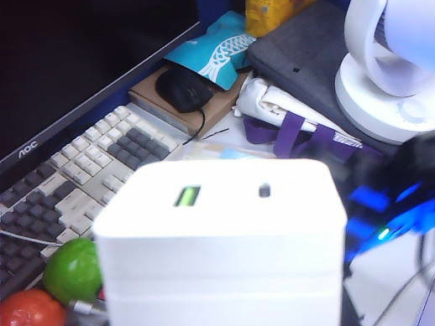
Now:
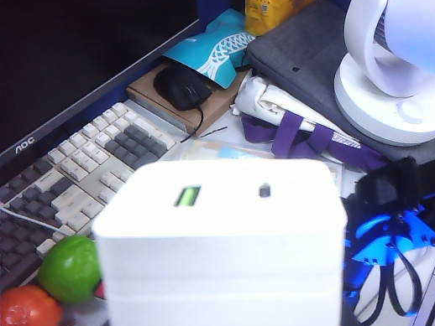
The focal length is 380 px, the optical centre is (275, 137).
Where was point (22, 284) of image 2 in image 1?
[26, 288]
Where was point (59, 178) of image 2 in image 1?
[62, 181]
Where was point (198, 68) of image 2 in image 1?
[199, 70]
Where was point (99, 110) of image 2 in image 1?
[101, 113]
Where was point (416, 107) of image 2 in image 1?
[418, 106]
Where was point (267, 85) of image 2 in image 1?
[268, 87]
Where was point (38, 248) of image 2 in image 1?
[42, 252]
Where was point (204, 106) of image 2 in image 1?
[205, 108]
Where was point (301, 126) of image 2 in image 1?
[303, 127]
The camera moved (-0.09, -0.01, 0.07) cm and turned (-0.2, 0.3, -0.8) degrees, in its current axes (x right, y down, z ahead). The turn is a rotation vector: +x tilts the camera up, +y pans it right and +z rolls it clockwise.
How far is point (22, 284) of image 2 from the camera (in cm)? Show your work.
Same point in image 1: (26, 288)
Lens distortion: small
With the camera's turn undone = (26, 288) rotated by (0.2, -0.3, 0.8) degrees = (21, 283)
Parallax in x = 21 - 22 = -1 px, too small to triangulate
Estimated depth ≈ 46.5 cm
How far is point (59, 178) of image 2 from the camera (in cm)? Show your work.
Same point in image 1: (62, 181)
Lens distortion: small
With the camera's turn undone = (62, 181) rotated by (0.2, -0.3, 0.8) degrees = (59, 177)
Parallax in y = 177 - 178 = -1 px, too small to triangulate
Estimated depth ≈ 55.2 cm
